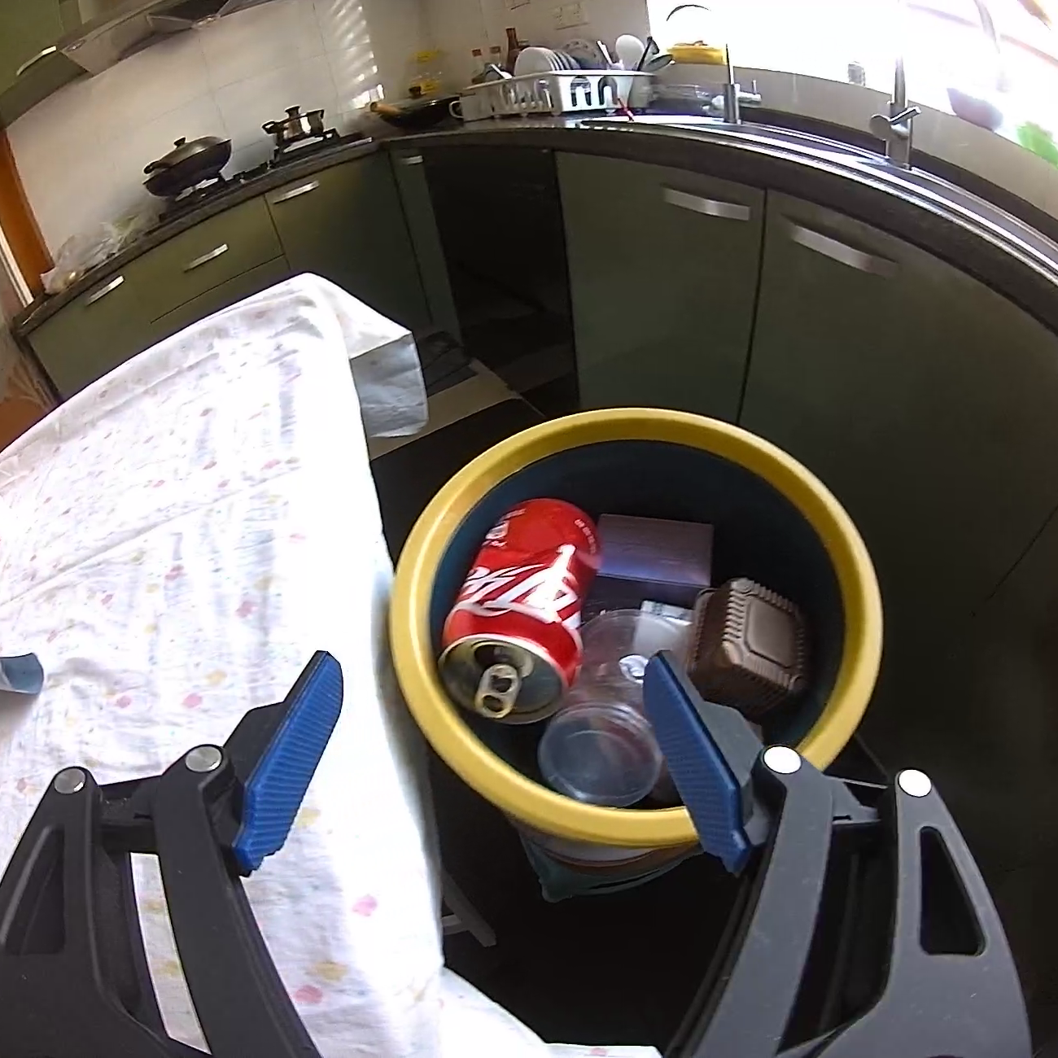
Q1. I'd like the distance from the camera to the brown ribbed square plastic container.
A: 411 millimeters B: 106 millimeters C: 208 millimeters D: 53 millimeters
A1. C

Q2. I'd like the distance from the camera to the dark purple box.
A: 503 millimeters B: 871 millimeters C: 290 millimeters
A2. C

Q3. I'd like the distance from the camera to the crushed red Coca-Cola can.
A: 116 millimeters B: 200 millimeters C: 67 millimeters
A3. B

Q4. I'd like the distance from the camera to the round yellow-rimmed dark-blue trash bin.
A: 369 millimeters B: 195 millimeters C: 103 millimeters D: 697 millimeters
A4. B

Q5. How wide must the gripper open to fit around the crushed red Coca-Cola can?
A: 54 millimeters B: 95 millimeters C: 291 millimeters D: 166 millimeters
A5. A

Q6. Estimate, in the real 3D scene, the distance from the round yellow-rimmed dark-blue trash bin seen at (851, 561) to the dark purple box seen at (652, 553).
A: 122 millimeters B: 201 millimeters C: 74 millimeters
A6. A

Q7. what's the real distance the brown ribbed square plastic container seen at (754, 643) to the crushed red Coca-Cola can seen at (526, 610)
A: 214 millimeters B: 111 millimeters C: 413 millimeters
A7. B

